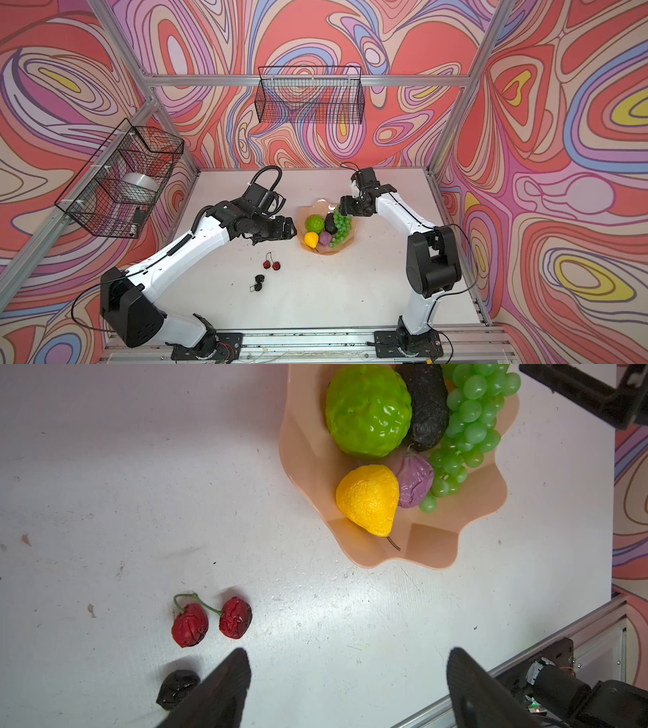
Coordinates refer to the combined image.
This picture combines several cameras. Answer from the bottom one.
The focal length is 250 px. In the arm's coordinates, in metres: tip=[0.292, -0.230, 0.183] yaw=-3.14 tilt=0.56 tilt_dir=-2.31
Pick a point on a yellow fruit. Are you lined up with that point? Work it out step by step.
Yellow fruit: pixel (368, 499)
Where the gripper would land: (276, 565)
Offset right in the image ≈ 0.065 m
Offset up in the image ≈ 0.060 m
Image right, in the arm's axes = (cos(yaw), sin(yaw)) = (cos(-3.14), sin(-3.14)) = (-1.000, -0.002)
Image up, in the arm's axes = (-sin(yaw), cos(yaw)) = (0.002, -1.000)
Move = offset right * image right + offset up * image up = 0.065 * (-1.000, -0.002) + 0.060 * (0.002, -1.000) = (-0.065, -0.060) m
New position = tip + move = (0.292, -0.230) + (-0.065, -0.060) = (0.227, -0.290) m
Length of the move = sqrt((-0.065)^2 + (-0.060)^2) = 0.088 m
Lined up (within 0.02 m)? 0.088 >= 0.02, so no
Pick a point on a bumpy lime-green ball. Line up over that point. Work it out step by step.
Bumpy lime-green ball: pixel (367, 409)
Where the gripper would land: (276, 565)
Offset right in the image ≈ 0.061 m
Offset up in the image ≈ 0.127 m
Image right, in the arm's axes = (cos(yaw), sin(yaw)) = (cos(-3.14), sin(-3.14)) = (-1.000, -0.002)
Image up, in the arm's axes = (-sin(yaw), cos(yaw)) = (0.002, -1.000)
Move = offset right * image right + offset up * image up = 0.061 * (-1.000, -0.002) + 0.127 * (0.002, -1.000) = (-0.061, -0.127) m
New position = tip + move = (0.292, -0.230) + (-0.061, -0.127) = (0.231, -0.357) m
Length of the move = sqrt((-0.061)^2 + (-0.127)^2) = 0.141 m
Lined up to begin with (within 0.02 m)? 0.141 >= 0.02, so no
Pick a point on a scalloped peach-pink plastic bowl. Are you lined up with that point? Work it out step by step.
Scalloped peach-pink plastic bowl: pixel (434, 549)
Where the gripper would land: (276, 565)
Offset right in the image ≈ 0.150 m
Offset up in the image ≈ 0.013 m
Image right, in the arm's axes = (cos(yaw), sin(yaw)) = (cos(-3.14), sin(-3.14)) = (-1.000, -0.002)
Image up, in the arm's axes = (-sin(yaw), cos(yaw)) = (0.002, -1.000)
Move = offset right * image right + offset up * image up = 0.150 * (-1.000, -0.002) + 0.013 * (0.002, -1.000) = (-0.150, -0.013) m
New position = tip + move = (0.292, -0.230) + (-0.150, -0.013) = (0.142, -0.243) m
Length of the move = sqrt((-0.150)^2 + (-0.013)^2) = 0.151 m
Lined up (within 0.02 m)? 0.151 >= 0.02, so no
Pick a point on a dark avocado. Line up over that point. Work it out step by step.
Dark avocado: pixel (424, 397)
Where the gripper would land: (276, 565)
Offset right in the image ≈ 0.126 m
Offset up in the image ≈ 0.148 m
Image right, in the arm's axes = (cos(yaw), sin(yaw)) = (cos(-3.14), sin(-3.14)) = (-1.000, -0.002)
Image up, in the arm's axes = (-sin(yaw), cos(yaw)) = (0.002, -1.000)
Move = offset right * image right + offset up * image up = 0.126 * (-1.000, -0.002) + 0.148 * (0.002, -1.000) = (-0.126, -0.148) m
New position = tip + move = (0.292, -0.230) + (-0.126, -0.148) = (0.166, -0.378) m
Length of the move = sqrt((-0.126)^2 + (-0.148)^2) = 0.194 m
Lined up to begin with (within 0.02 m)? 0.194 >= 0.02, so no
